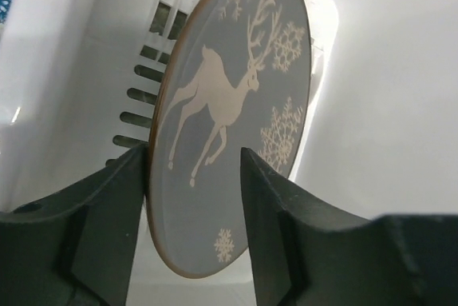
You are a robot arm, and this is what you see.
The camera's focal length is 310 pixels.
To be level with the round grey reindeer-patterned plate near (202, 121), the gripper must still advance 1 cm.
